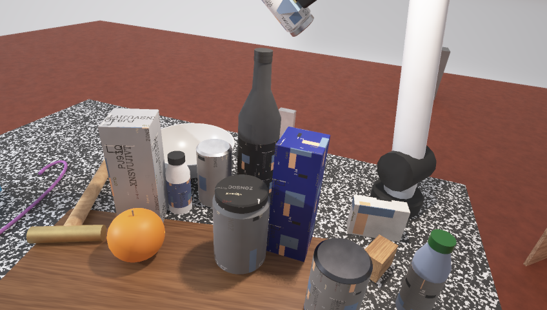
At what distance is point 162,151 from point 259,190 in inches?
8.25

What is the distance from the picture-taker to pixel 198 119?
8.314 ft

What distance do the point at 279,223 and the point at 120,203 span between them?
0.880ft

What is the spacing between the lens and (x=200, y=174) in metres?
0.611

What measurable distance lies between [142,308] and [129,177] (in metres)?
0.197

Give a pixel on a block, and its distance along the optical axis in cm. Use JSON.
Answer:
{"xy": [380, 256], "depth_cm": 51.0}

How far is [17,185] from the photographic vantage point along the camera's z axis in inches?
26.03

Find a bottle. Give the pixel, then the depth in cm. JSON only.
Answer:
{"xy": [178, 183], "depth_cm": 58.7}

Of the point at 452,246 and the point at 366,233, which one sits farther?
the point at 366,233

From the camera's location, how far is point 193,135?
81.5cm

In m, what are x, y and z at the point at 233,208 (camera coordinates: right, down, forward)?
(-0.055, 0.073, 0.445)

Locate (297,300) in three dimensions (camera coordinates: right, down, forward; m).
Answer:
(0.035, 0.212, 0.479)

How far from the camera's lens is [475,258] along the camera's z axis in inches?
22.81

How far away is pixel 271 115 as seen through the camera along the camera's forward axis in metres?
0.554

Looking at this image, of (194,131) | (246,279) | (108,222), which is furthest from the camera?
(194,131)

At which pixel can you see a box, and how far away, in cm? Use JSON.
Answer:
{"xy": [296, 191], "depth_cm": 47.9}

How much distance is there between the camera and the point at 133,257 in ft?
1.586

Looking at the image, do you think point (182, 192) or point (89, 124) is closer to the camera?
point (182, 192)

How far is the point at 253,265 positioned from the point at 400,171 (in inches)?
12.66

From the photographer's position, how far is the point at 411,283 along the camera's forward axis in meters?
0.444
